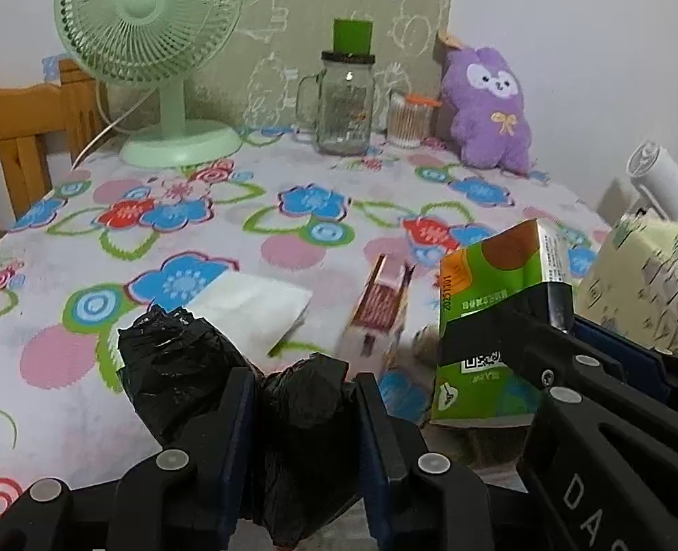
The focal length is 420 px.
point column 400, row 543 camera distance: 6cm
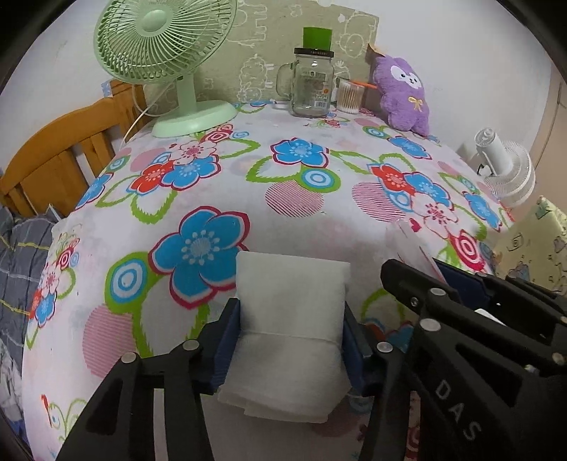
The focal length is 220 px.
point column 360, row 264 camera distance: 16cm
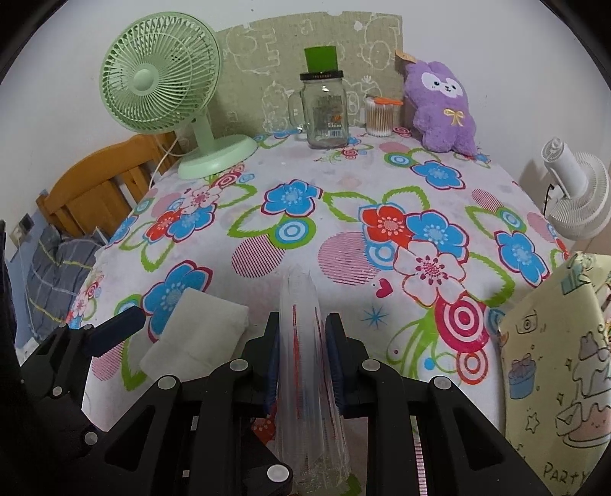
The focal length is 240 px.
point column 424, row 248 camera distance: 20cm
